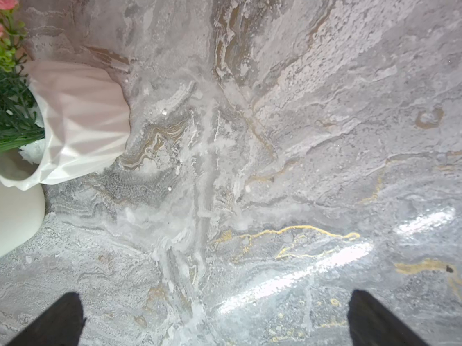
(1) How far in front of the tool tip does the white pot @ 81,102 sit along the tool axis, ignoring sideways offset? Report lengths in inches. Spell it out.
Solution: Five inches
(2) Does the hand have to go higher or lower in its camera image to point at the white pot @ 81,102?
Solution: Up
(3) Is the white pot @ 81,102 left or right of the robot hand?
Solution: Left
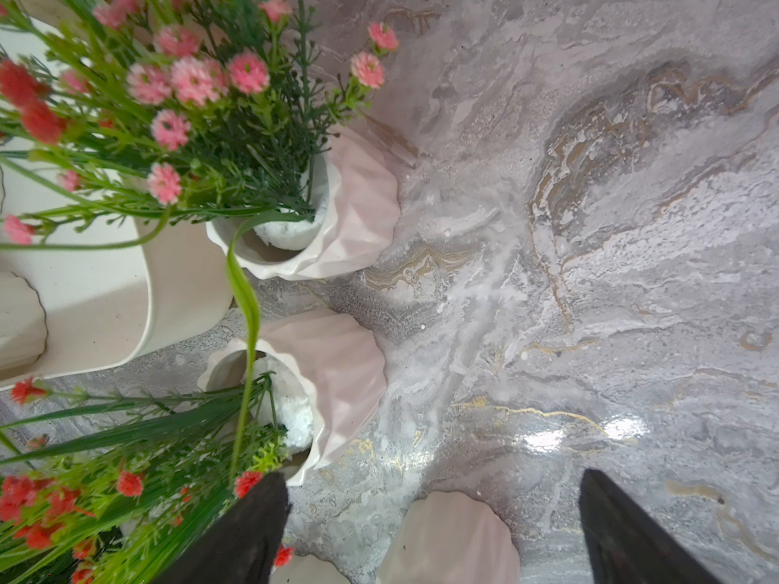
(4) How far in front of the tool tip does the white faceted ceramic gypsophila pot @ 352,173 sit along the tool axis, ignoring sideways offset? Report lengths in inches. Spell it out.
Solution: Five inches
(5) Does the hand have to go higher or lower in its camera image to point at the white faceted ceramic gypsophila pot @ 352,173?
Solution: Up
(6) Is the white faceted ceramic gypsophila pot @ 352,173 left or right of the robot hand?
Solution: Left
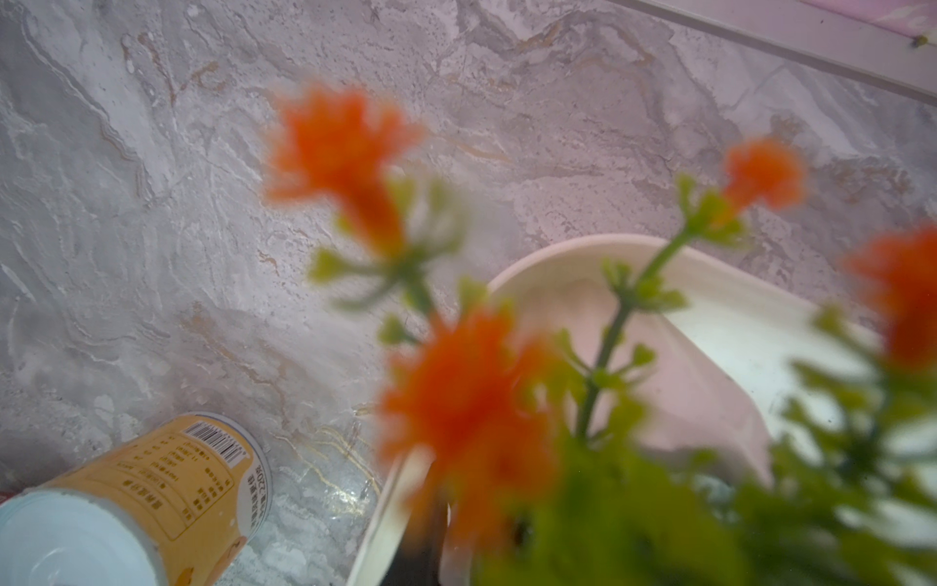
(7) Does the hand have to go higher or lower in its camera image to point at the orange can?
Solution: Down
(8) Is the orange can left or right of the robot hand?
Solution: Left
